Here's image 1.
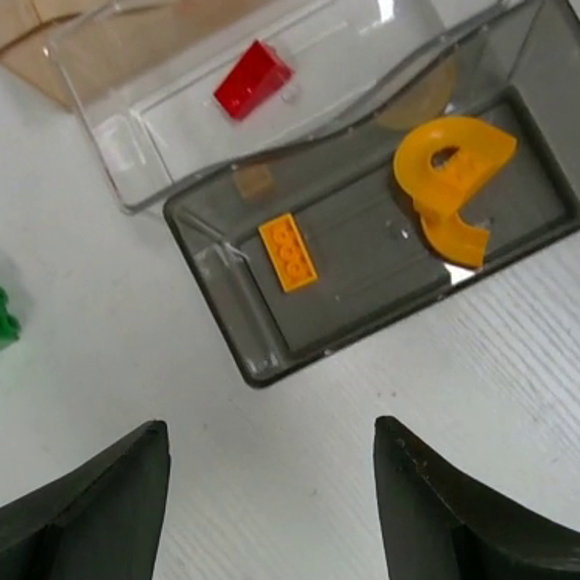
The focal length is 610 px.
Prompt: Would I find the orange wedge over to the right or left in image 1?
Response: right

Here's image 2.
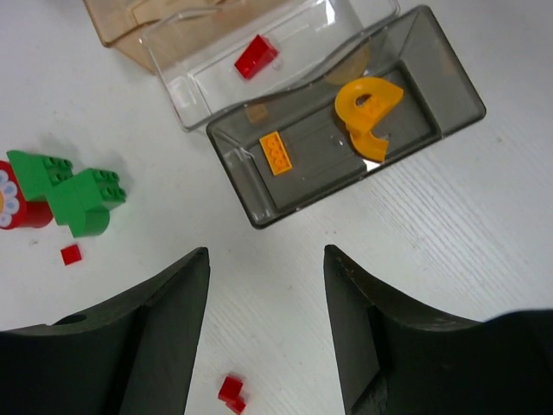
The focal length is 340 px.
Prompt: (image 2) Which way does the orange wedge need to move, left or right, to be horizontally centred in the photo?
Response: left

